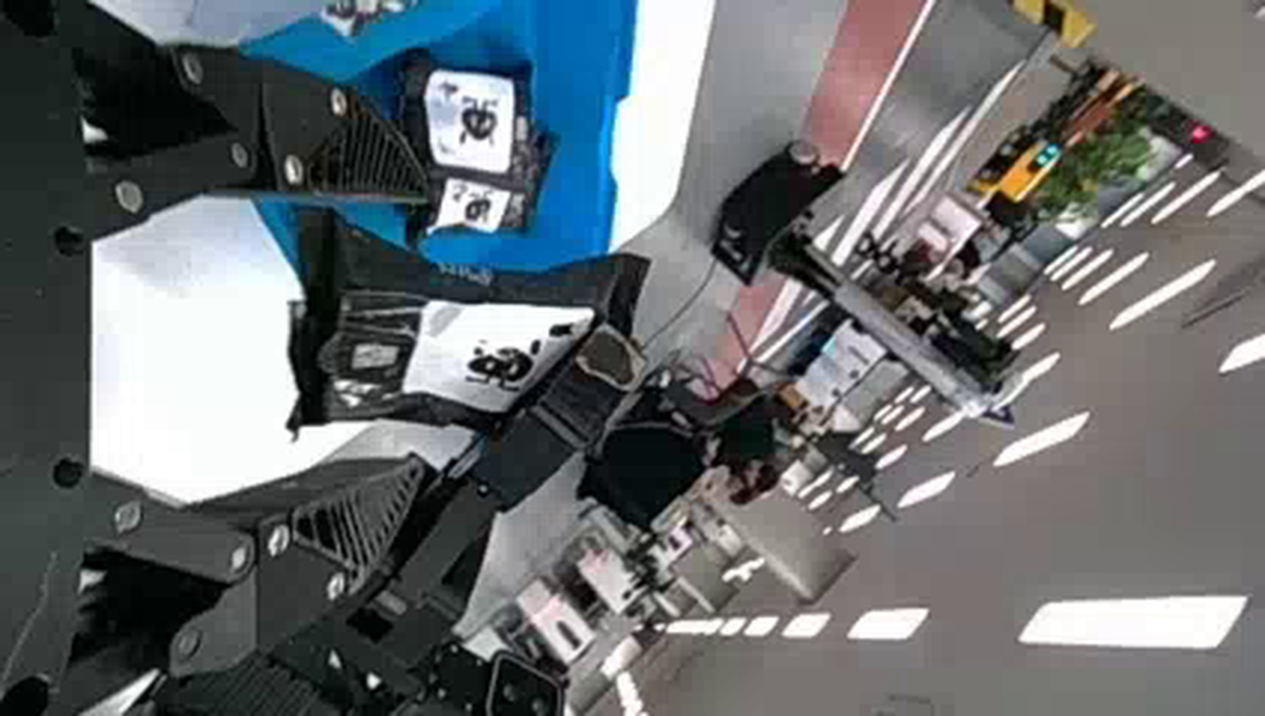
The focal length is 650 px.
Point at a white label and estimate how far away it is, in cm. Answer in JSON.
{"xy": [466, 96], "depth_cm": 37.8}
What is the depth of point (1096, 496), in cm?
414.4
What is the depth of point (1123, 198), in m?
9.184
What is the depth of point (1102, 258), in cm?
843.6
